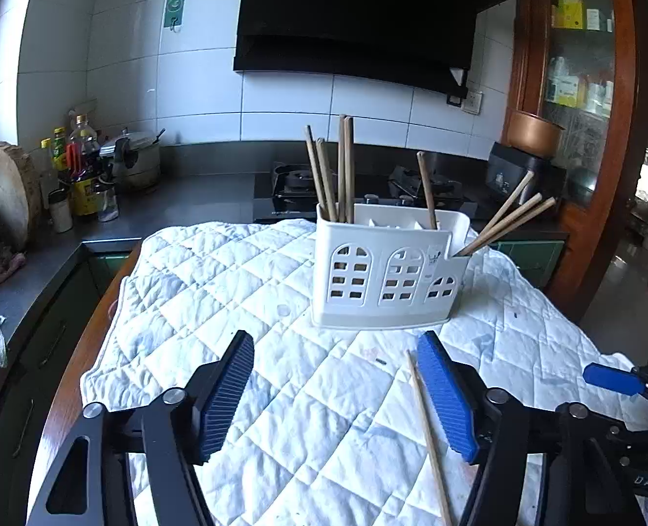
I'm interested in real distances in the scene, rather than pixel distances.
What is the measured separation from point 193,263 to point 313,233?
0.242 meters

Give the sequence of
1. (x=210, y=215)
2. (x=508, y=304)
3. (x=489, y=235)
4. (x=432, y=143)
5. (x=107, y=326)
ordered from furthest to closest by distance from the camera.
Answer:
(x=432, y=143) > (x=210, y=215) > (x=508, y=304) > (x=107, y=326) > (x=489, y=235)

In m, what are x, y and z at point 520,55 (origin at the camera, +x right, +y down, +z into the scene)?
(0.894, -0.956, 0.912)

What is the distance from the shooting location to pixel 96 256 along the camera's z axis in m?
0.576

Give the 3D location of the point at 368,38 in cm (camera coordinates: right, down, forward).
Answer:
(14.3, -76.6, 81.1)

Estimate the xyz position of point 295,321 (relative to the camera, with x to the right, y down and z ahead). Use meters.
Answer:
(-0.036, 0.074, 0.381)

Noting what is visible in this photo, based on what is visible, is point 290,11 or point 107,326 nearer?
point 107,326

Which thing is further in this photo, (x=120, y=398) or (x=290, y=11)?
(x=290, y=11)

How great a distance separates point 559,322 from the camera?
0.385 metres

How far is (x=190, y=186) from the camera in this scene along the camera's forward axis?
2.932 feet

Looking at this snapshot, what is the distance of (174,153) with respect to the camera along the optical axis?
94.6cm

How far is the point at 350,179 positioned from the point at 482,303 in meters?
0.311

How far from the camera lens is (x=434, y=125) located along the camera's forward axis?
43.57 inches

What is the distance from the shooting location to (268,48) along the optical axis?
2.634ft

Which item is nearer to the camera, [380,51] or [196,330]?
[196,330]

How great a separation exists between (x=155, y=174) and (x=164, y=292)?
2.170 ft

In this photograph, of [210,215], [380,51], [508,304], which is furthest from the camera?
[380,51]

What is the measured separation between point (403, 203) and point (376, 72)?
51.8 cm

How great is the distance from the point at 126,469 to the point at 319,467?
0.202 m

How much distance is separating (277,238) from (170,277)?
21.7 centimetres

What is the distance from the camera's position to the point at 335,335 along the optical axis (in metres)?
0.360

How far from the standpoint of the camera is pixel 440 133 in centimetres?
112.9

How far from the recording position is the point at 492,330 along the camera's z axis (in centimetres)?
37.7
